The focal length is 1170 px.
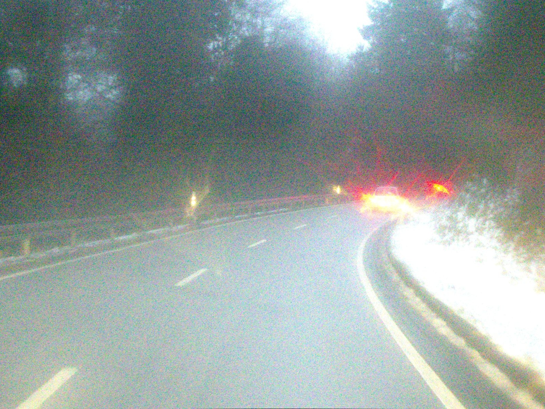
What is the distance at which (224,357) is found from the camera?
10338mm

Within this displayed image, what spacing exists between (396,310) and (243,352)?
4293 millimetres

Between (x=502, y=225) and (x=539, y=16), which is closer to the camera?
(x=502, y=225)

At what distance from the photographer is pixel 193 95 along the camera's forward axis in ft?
180

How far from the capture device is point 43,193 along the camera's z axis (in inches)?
1759

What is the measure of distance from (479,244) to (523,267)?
5549mm

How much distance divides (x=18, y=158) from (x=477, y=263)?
2316 cm

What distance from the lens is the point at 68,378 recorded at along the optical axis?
9.22 metres

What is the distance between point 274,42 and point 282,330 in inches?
2172

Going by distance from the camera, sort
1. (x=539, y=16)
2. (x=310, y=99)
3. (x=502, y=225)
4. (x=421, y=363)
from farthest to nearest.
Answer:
(x=310, y=99), (x=539, y=16), (x=502, y=225), (x=421, y=363)

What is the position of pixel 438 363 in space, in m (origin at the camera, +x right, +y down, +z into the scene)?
(1.49, 1.42, 10.51)

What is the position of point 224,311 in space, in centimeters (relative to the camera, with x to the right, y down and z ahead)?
(-59, 130, 1429)

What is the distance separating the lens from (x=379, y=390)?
8.90 metres

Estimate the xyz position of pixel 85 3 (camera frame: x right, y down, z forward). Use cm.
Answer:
(-719, -768, 4489)

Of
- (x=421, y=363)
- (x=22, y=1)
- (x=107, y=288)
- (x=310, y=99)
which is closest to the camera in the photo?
(x=421, y=363)

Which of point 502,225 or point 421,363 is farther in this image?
point 502,225

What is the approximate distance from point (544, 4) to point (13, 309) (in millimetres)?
22027

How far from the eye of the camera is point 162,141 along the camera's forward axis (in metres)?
55.0

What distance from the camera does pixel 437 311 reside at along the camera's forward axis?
14.9 m

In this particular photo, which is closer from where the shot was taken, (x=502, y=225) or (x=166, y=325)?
(x=166, y=325)

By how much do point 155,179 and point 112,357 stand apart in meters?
42.8

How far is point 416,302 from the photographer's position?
52.6 feet

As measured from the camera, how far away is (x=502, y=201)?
88.7 feet
